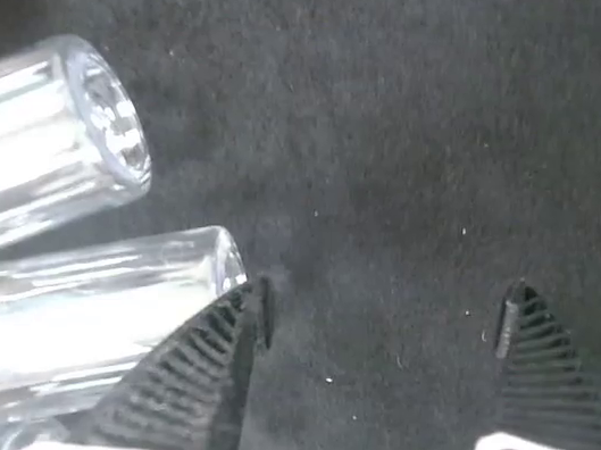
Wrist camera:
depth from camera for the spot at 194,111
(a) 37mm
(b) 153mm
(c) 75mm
b
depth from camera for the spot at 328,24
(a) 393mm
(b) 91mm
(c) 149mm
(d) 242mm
c
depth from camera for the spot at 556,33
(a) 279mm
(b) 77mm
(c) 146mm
c
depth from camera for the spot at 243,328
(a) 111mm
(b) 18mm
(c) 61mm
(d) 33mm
a
